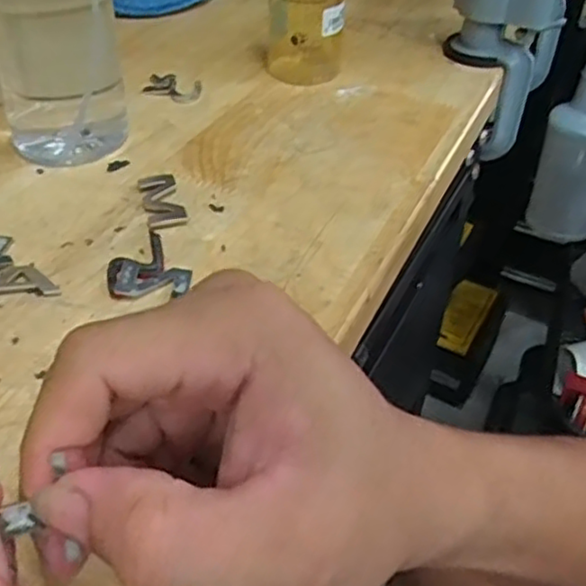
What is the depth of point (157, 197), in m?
0.354
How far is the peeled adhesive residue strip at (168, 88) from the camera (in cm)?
45.7
